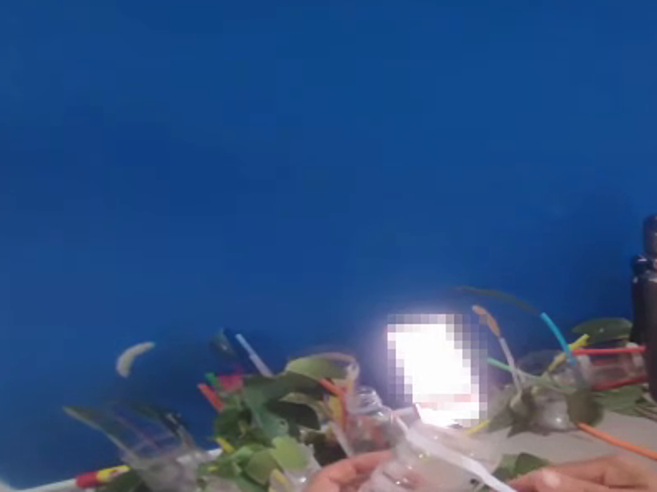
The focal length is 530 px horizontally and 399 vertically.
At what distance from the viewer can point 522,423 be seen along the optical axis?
0.502 m

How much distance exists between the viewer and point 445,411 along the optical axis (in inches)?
20.06

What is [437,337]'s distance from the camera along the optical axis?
530 mm

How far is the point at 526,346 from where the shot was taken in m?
0.508

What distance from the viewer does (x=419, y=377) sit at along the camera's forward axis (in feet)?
1.720

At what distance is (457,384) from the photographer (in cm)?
51.6

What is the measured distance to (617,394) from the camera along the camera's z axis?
0.500 m
